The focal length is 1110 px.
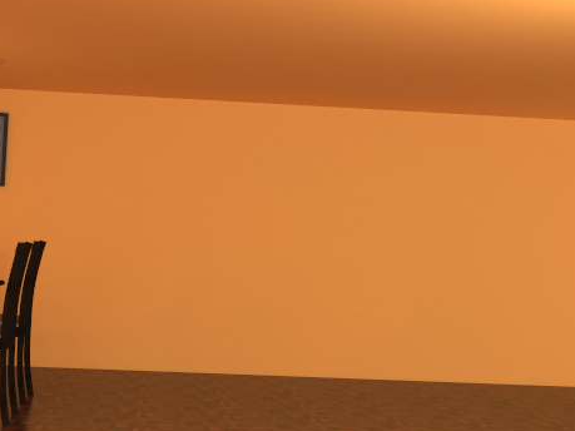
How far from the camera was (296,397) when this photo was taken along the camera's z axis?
20.1 ft

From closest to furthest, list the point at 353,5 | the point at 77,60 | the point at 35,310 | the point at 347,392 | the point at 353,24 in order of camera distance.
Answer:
the point at 353,5 → the point at 353,24 → the point at 77,60 → the point at 347,392 → the point at 35,310

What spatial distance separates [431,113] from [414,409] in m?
2.09

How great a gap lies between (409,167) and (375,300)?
874mm

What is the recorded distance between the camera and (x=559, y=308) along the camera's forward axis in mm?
7221

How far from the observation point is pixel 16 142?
6863 mm

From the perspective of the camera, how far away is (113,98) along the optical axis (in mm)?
6931

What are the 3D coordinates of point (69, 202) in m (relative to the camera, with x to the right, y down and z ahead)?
(-1.36, -0.08, 6.89)

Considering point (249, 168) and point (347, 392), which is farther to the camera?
point (249, 168)

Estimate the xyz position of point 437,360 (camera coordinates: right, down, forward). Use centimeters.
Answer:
(95, 92, 713)

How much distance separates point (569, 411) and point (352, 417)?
135 cm

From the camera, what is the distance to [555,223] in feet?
23.7

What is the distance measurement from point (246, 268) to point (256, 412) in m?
1.61

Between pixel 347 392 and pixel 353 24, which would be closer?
pixel 353 24

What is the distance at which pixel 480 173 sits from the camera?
717cm

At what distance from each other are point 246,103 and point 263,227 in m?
0.79

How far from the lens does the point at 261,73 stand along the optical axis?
18.7ft

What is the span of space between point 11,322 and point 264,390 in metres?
1.80

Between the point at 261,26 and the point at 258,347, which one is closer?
the point at 261,26

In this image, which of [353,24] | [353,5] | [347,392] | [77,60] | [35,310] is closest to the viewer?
[353,5]

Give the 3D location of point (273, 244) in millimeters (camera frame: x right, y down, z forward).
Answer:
(-88, 185, 7028)

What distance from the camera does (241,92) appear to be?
6516mm

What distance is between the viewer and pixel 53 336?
687 centimetres
